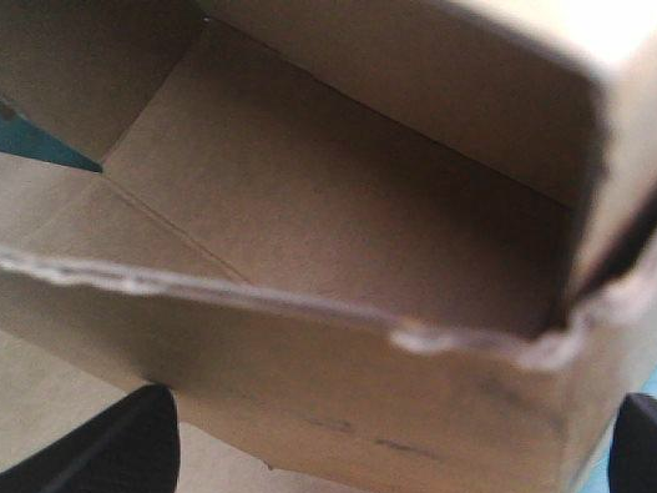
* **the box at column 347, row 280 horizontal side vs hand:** Left
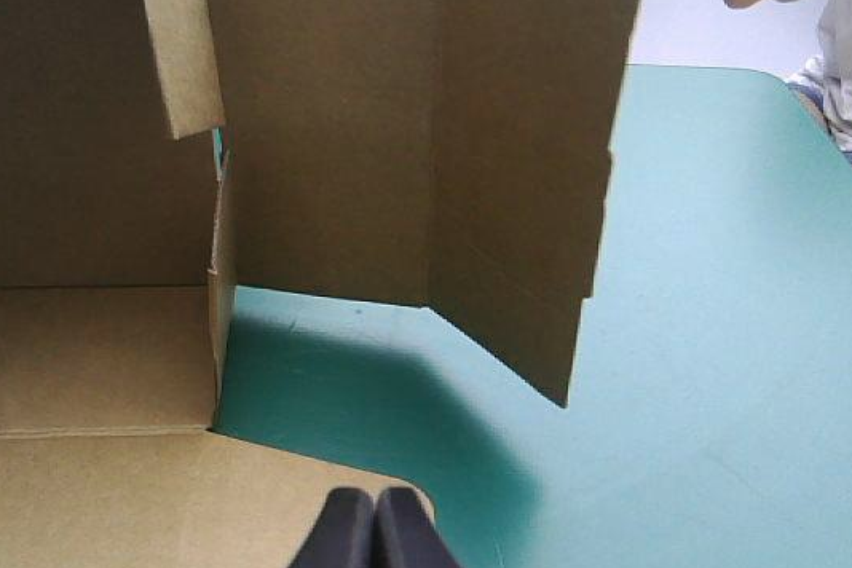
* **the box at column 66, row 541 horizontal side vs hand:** Left
